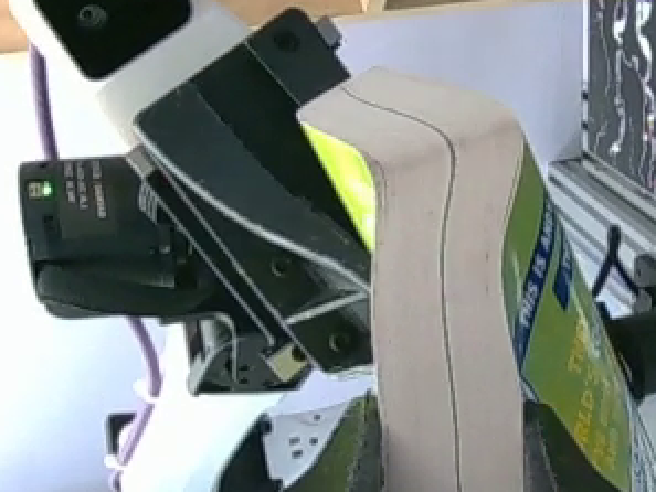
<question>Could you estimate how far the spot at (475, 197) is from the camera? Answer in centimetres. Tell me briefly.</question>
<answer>The depth is 16.3 centimeters.</answer>
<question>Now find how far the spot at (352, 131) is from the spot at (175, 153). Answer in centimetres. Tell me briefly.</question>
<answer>About 8.8 centimeters, straight-line.</answer>
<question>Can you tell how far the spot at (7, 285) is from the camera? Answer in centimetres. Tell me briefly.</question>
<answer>It's roughly 85.1 centimeters from the lens.</answer>
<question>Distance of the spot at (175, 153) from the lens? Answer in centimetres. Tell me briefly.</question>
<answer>Somewhere near 26.0 centimeters.</answer>
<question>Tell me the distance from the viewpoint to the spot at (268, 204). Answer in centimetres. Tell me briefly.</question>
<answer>About 24.7 centimeters from the camera.</answer>
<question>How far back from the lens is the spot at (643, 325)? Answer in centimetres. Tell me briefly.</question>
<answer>Roughly 60.5 centimeters.</answer>
